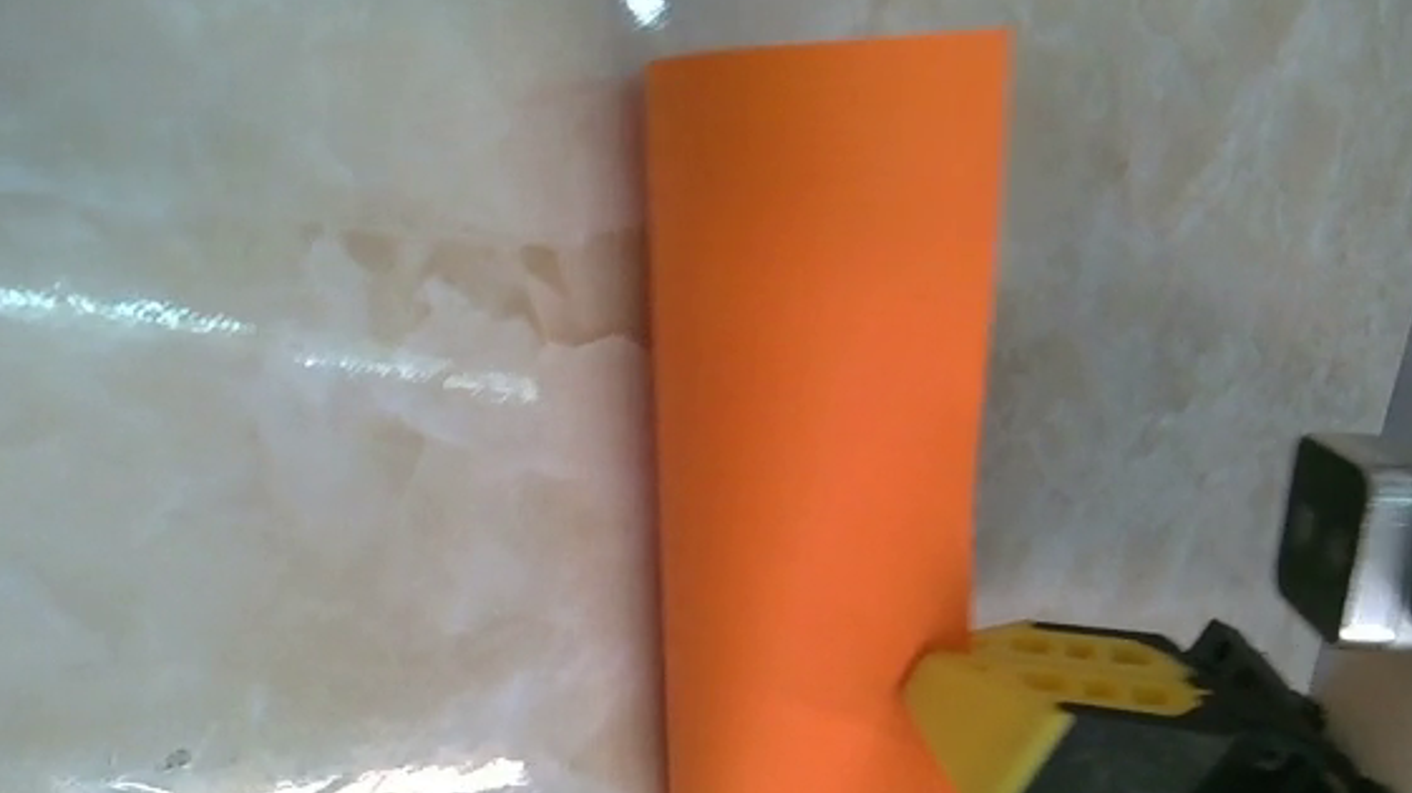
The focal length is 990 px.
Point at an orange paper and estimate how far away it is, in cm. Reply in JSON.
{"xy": [824, 177], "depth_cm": 18.4}
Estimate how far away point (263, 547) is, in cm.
18.5
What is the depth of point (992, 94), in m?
0.185
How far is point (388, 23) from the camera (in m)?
0.177
